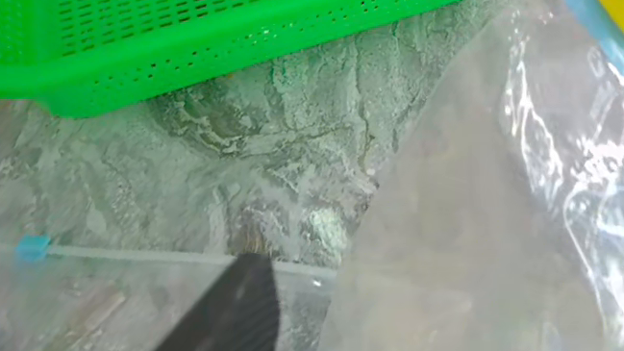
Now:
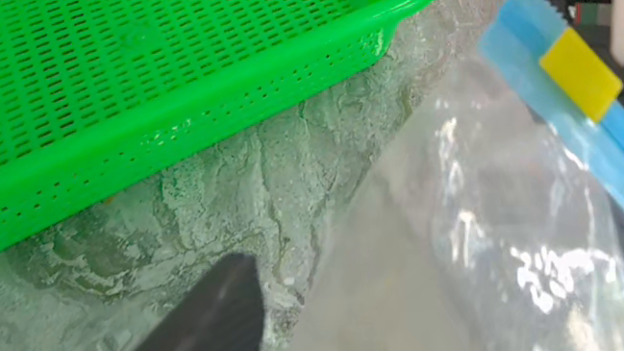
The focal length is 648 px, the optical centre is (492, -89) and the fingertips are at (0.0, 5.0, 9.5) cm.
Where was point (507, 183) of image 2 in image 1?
[558, 84]
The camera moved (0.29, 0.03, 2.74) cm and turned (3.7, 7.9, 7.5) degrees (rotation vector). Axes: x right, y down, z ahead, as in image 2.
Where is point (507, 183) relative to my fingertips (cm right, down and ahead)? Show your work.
In image 1: (558, 84)
Lens distortion: small
Without the rotation = (558, 84) rotated by (-3.7, -7.9, -7.5) degrees = (494, 124)
Parallax in y = 124 − 183 = -59 px
Pixels from centre = 124 − (-89) = 213 px
Depth = (focal length × move down − pixels from centre × move ahead) / parallax = (648 × 0.03 − 213 × 2.74) / (-59) = (19.44 − 583.62) / (-59) = -564.18 / (-59) = 9.6 cm
Right of the camera ≈ 0.2 cm
Down from the camera ≈ 3.8 cm
From the fingertips = (right, down, depth) − fingertips = (0.2, 3.8, 9.6) − (0.0, 5.0, 9.5) = (0.2, -1.2, 0.1) cm
Is that point where the fingertips would close? maybe
